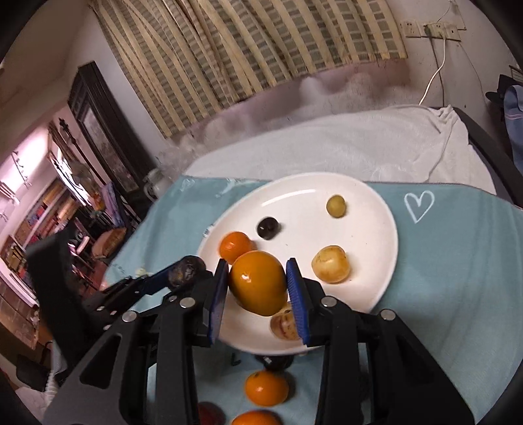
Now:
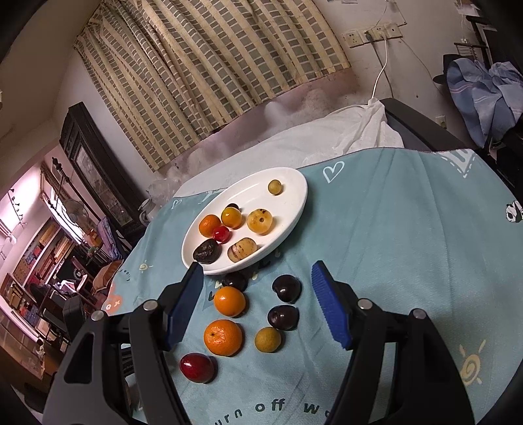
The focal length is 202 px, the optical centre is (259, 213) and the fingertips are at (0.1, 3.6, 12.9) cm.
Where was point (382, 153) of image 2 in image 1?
[482, 200]
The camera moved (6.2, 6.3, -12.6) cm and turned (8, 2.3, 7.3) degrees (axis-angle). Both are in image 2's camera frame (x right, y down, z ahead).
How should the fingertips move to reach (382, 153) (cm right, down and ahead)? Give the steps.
Same point in image 1: (482, 200)
Lens distortion: too large to triangulate
Depth ≈ 26.2 cm
Right of the camera ≈ 19.2 cm
Down from the camera ≈ -9.4 cm
From the fingertips = (right, down, depth) - fingertips = (19.2, -9.4, 26.2) - (0.1, 3.6, 12.9) = (19.1, -13.0, 13.3) cm
If I closed now, would that point be between the fingertips? no
